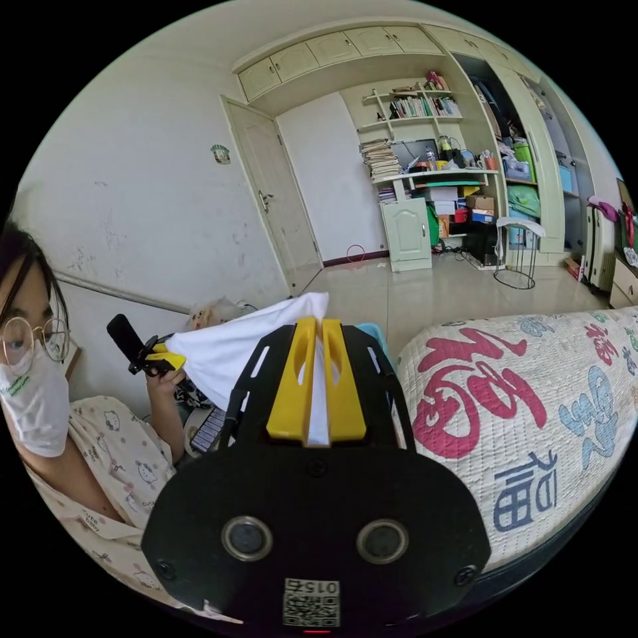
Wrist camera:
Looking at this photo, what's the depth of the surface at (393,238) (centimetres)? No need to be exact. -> ~207 centimetres
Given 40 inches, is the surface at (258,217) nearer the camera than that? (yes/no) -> No
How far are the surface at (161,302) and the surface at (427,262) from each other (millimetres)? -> ~2759 millimetres
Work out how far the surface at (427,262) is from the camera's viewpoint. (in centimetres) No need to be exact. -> ~210 centimetres
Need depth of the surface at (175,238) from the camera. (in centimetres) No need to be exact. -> ~99 centimetres
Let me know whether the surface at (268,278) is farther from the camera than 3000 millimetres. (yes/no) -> No
